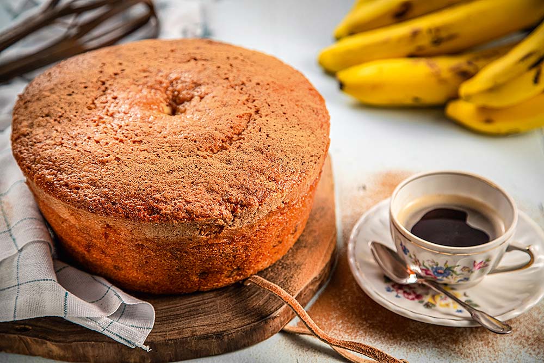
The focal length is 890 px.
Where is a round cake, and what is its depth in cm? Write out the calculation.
Position in the image: (172, 161)
Opposite edges: (13, 152), (320, 167)
Size in pixels = √((320 - 13)² + (167 - 152)²) = 307 px
Actual size ≈ 20.1 cm
Depth = focal length · actual size / size in pixels = 890 · 20.1 / 307 = 58.3 cm
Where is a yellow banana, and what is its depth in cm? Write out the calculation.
Position in the image: (414, 78)
Opposite edges: (342, 89), (511, 47)
Size in pixels = √((511 - 342)² + (89 - 47)²) = 174 px
Actual size ≈ 15.5 cm
Depth = focal length · actual size / size in pixels = 890 · 15.5 / 174 = 79.3 cm
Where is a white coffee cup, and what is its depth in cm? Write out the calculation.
Position in the image: (455, 256)
Opposite edges: (391, 196), (529, 265)
Size in pixels = √((529 - 391)² + (265 - 196)²) = 154 px
Actual size ≈ 10.0 cm
Depth = focal length · actual size / size in pixels = 890 · 10.0 / 154 = 57.8 cm
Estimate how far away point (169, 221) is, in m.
0.536
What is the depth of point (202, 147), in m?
0.575
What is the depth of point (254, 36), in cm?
94.2
